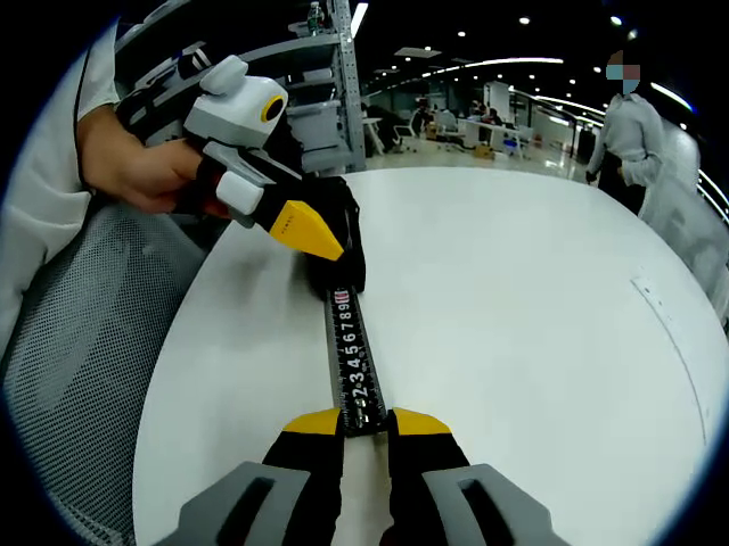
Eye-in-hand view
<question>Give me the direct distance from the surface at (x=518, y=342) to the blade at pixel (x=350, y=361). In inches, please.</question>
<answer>5.0</answer>
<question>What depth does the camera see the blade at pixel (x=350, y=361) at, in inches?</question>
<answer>5.6</answer>
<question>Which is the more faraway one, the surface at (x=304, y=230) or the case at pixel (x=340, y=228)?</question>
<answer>case at pixel (x=340, y=228)</answer>
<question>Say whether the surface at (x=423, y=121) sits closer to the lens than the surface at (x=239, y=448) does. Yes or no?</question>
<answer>No.</answer>
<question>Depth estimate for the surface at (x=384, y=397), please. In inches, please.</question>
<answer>5.6</answer>
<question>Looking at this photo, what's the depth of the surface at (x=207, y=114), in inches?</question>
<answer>4.0</answer>
